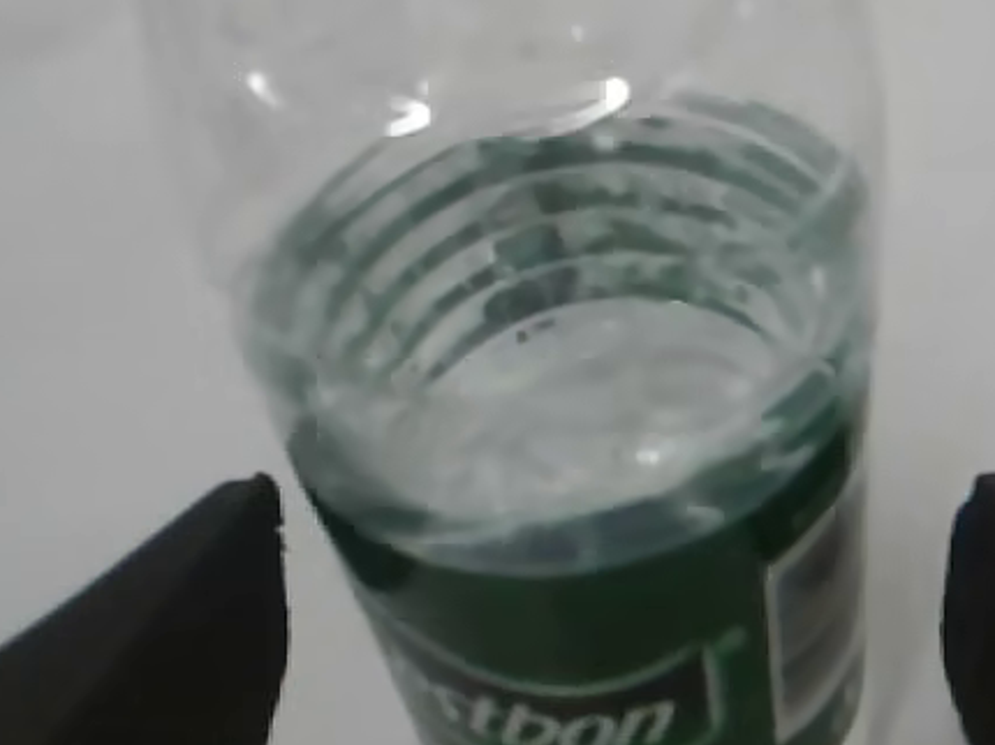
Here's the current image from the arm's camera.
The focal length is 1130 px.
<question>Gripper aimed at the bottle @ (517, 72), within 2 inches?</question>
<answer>yes</answer>
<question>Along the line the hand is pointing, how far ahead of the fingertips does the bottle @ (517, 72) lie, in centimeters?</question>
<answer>Looks like 21 centimeters.</answer>
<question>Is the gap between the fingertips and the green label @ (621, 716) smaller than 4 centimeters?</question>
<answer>yes</answer>
